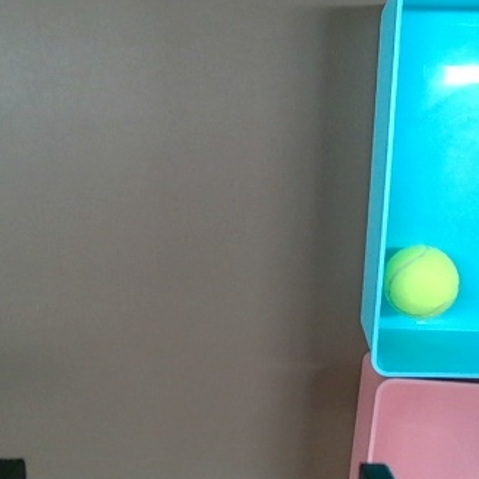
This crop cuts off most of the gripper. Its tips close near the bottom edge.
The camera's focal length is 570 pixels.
How far ahead along the tool axis is the yellow-green tennis ball from the TCP?
(a) 18 cm
(b) 32 cm

(b) 32 cm

How far must the end effector travel sideways and vertically to aim directly at the yellow-green tennis ball?
(a) 17 cm to the left, then 2 cm up
(b) 17 cm to the right, then 2 cm up

(b) 17 cm to the right, then 2 cm up

